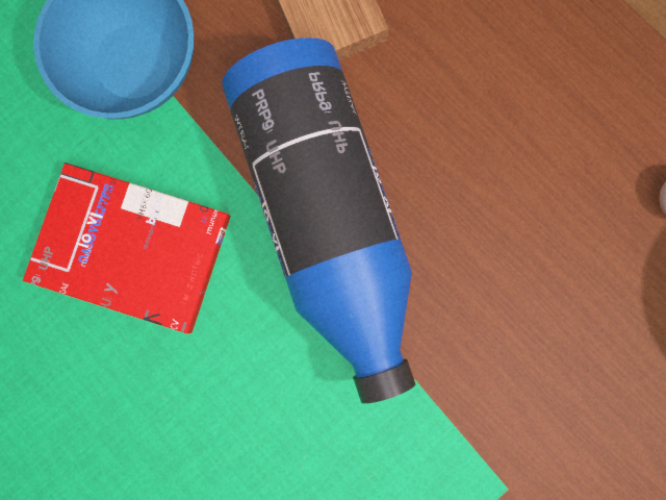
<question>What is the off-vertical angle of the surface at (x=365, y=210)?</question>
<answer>About 58°.</answer>
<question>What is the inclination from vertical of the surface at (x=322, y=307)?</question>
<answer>About 46°.</answer>
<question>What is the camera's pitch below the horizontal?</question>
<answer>About 85°.</answer>
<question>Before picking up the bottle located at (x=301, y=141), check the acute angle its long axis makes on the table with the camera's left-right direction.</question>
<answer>About 71°.</answer>
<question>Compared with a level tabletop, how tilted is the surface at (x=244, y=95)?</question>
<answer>About 43°.</answer>
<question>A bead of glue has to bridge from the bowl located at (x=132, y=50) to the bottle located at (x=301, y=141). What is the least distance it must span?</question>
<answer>About 0.02 m.</answer>
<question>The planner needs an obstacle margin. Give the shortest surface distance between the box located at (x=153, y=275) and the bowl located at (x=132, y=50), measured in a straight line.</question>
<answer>About 0.03 m.</answer>
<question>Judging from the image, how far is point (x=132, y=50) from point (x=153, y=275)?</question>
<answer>About 0.14 m.</answer>
